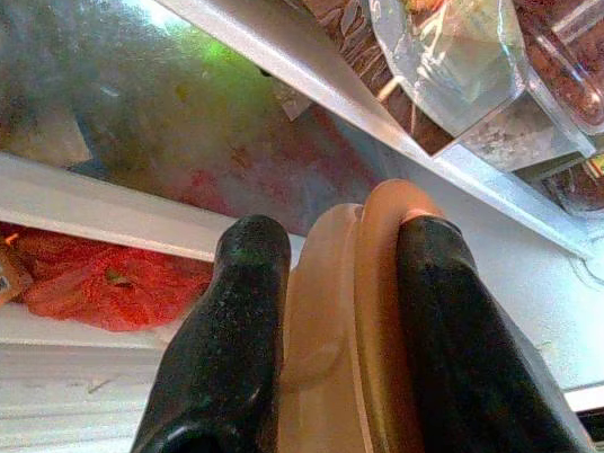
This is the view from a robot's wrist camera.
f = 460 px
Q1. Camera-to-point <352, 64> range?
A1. Roughly 134 mm.

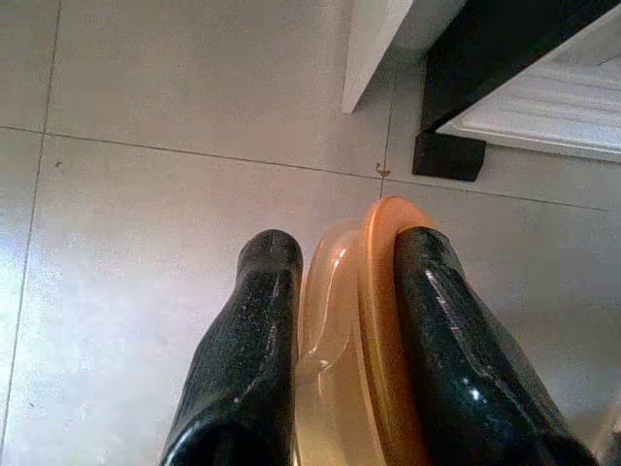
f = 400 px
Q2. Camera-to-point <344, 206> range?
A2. Roughly 661 mm.

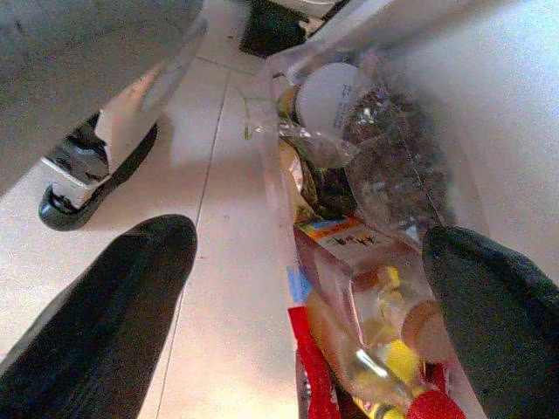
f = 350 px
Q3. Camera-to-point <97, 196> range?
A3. Roughly 510 mm.

